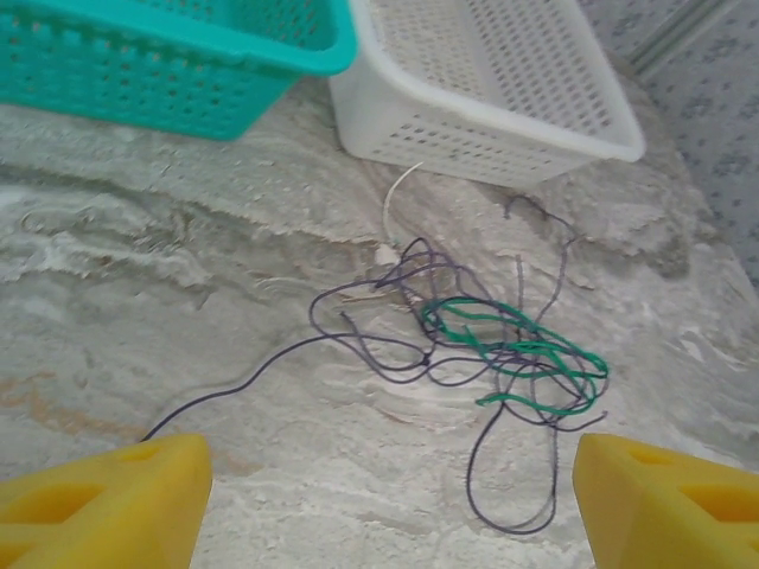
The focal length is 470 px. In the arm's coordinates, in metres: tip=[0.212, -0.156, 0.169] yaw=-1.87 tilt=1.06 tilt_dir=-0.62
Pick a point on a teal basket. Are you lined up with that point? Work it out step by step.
Teal basket: at (196, 68)
Where the gripper would land if lowered straight down: (224, 511)
Offset right in the picture ~ -0.063 m
Offset up in the picture ~ 0.185 m
Picture right, in the arm's axes = (cos(yaw), sin(yaw)) = (cos(-1.87), sin(-1.87)) = (-0.295, -0.956)
Picture up, in the arm's axes = (-sin(yaw), cos(yaw)) = (0.956, -0.295)
Move = offset right * picture right + offset up * picture up = -0.063 * (-0.295, -0.956) + 0.185 * (0.956, -0.295) = (0.195, 0.006) m
Target = tip + move = (0.212, -0.156) + (0.195, 0.006) = (0.407, -0.150) m
Length of the move = sqrt(0.195**2 + 0.006**2) = 0.195 m
Lined up (within 0.02 m)? 0.195 >= 0.02, so no
